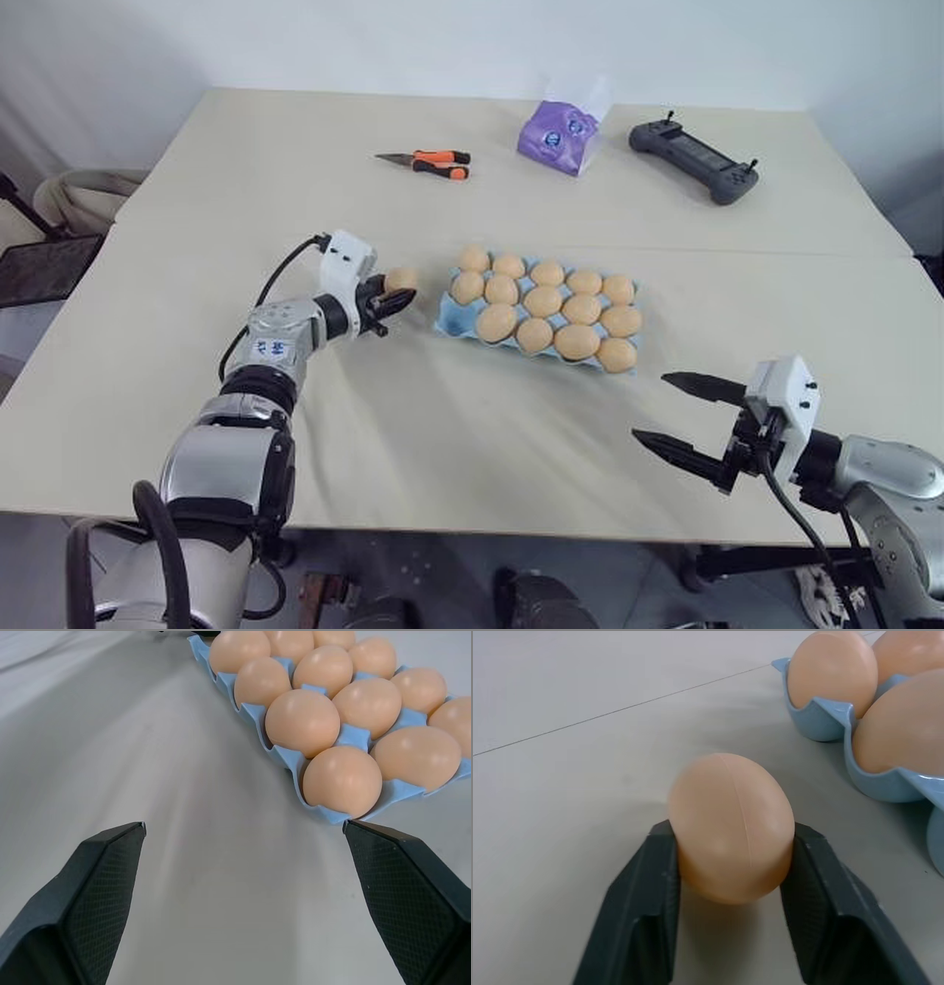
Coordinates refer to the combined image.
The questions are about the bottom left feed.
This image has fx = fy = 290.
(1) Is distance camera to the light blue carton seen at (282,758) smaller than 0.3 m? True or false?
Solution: true
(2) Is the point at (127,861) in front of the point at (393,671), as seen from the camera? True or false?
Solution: true
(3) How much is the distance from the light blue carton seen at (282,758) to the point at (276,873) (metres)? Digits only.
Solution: 0.066
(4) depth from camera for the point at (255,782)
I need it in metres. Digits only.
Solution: 0.200
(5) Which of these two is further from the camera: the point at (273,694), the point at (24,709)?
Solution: point at (24,709)
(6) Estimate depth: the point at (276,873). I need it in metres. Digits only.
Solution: 0.159
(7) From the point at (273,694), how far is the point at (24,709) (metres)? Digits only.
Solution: 0.215
